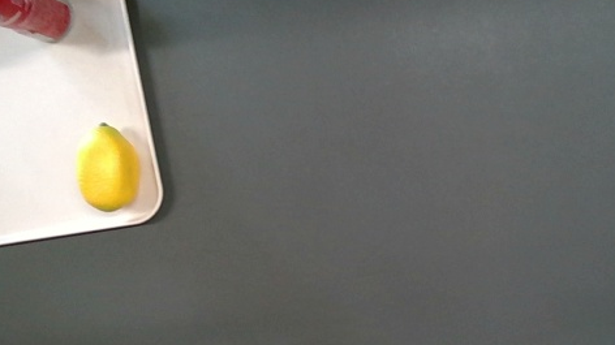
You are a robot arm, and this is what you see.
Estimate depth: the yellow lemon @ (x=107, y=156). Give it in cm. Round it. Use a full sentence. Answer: In this image, the depth of the yellow lemon @ (x=107, y=156) is roughly 48 centimetres.
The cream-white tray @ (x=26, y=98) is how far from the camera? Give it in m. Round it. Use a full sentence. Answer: Relative to the camera, the cream-white tray @ (x=26, y=98) sits at a depth of 0.51 metres.
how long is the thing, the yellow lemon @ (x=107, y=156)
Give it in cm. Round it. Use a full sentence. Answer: The object referred to as the yellow lemon @ (x=107, y=156) is roughly 8 centimetres long.
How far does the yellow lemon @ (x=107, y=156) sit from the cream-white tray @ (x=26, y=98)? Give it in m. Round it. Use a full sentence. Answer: The real-world distance between the cream-white tray @ (x=26, y=98) and the yellow lemon @ (x=107, y=156) is approximately 0.12 metres.
